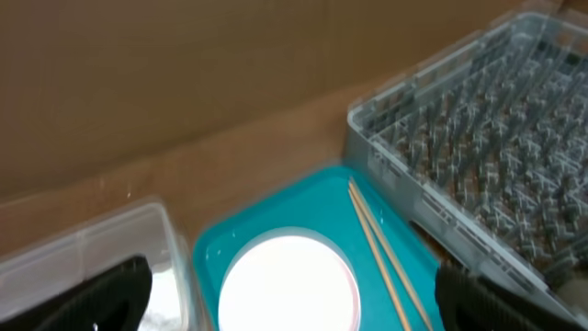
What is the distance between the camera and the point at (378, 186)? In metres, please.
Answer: 0.473 m.
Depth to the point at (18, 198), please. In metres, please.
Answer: 0.552 m.
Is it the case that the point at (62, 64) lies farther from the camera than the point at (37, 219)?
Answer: No.
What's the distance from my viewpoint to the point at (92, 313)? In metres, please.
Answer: 0.068 m.
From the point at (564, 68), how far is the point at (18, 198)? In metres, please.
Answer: 1.082 m.
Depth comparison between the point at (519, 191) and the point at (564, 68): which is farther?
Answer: The point at (564, 68).
